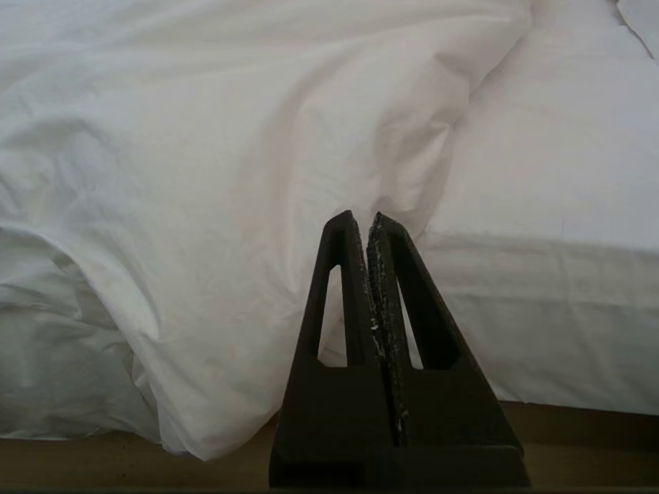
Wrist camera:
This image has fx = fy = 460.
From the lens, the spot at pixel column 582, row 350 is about 44.0 centimetres away.
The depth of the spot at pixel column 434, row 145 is 37.6 centimetres.
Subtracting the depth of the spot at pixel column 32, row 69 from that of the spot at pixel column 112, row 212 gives -6.1 centimetres.
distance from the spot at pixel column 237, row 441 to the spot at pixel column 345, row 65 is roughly 32.1 centimetres
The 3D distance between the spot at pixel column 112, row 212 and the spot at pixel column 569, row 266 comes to 37.1 centimetres.
